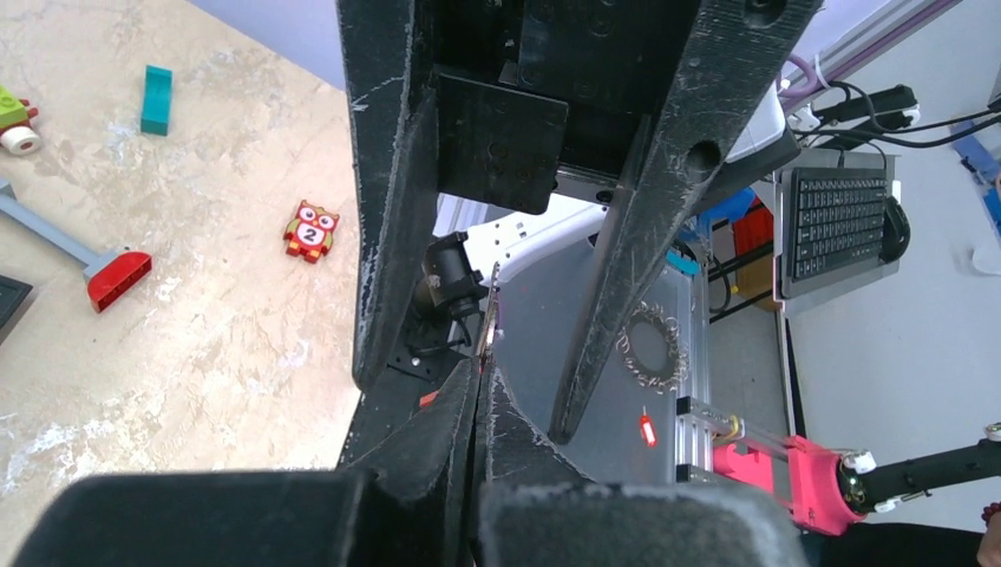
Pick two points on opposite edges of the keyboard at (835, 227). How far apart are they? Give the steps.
Actual size ≈ 12.9 cm
Edges: (833, 269), (839, 168)
Size in pixels = √((839 − 833)² + (269 − 168)²) = 101 px
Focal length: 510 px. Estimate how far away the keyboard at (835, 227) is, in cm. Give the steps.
Depth = focal length × actual size / size in pixels = 510 × 12.9 / 101 = 65.1 cm
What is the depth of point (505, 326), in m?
0.73
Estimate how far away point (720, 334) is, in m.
2.48
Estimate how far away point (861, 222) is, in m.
0.70
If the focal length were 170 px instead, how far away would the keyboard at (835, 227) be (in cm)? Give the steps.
Depth = focal length × actual size / size in pixels = 170 × 12.9 / 101 = 21.7 cm
